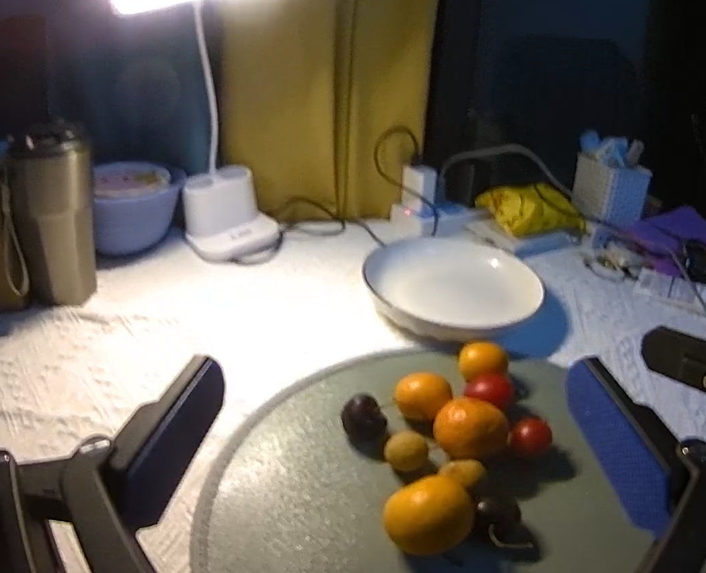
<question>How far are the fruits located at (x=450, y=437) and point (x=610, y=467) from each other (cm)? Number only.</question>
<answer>15</answer>
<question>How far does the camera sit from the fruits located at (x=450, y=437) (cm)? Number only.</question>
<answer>22</answer>
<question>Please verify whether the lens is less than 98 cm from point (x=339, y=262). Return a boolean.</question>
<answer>True</answer>
